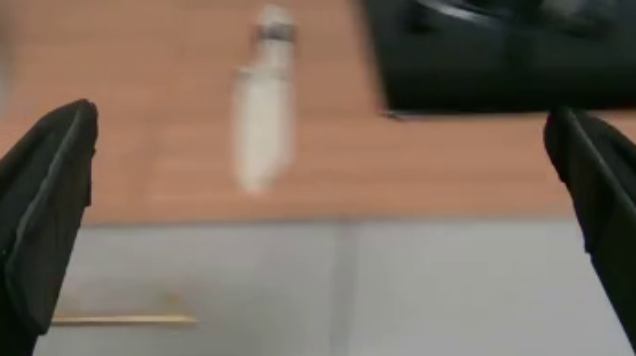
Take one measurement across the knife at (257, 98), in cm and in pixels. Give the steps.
Real span: about 5.5 cm
Opposite edges: (232, 98), (293, 99)
Span in the image = sqrt((293 - 232)^2 + (99 - 98)^2) = 61 px
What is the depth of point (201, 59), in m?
0.570
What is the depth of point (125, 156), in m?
0.466
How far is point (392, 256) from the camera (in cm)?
48.3
